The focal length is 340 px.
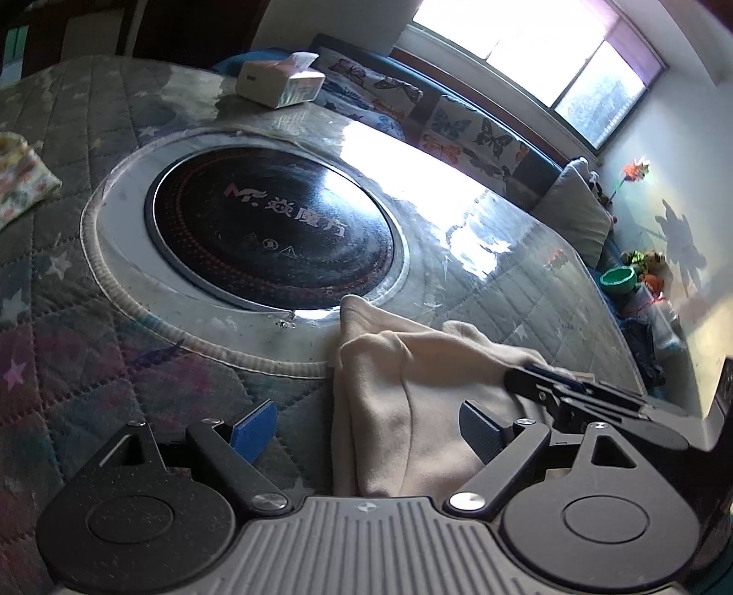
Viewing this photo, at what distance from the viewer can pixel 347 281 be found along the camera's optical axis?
0.26m

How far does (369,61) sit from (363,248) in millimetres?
1753

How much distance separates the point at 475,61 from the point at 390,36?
90.3 centimetres

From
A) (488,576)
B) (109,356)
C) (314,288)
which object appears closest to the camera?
(488,576)

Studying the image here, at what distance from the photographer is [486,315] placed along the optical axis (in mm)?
315

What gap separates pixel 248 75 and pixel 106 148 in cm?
25.9

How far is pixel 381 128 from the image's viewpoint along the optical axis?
4.793 ft

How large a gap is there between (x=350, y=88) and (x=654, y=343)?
2.15 m

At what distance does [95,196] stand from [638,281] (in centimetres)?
248.3

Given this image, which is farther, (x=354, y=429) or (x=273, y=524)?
(x=354, y=429)

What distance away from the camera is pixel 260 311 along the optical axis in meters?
0.20

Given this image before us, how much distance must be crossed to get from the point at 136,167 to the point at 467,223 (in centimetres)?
40.0

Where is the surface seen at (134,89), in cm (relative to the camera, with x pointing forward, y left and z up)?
(30.5, 32.9, 32.5)

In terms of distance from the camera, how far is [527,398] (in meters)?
0.22

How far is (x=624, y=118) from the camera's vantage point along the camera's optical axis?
2084 mm

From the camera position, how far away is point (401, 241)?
328 millimetres

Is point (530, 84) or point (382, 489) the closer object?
point (382, 489)

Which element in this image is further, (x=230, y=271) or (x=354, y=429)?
(x=230, y=271)

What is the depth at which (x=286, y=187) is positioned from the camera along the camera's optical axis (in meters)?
0.30

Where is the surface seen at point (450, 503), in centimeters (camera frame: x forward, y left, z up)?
(6.3, -1.7, -3.8)

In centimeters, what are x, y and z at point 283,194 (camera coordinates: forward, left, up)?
(29.2, 7.9, 11.7)

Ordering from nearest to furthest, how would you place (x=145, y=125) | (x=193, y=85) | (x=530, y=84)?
(x=145, y=125) → (x=193, y=85) → (x=530, y=84)

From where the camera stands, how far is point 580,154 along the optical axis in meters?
2.38
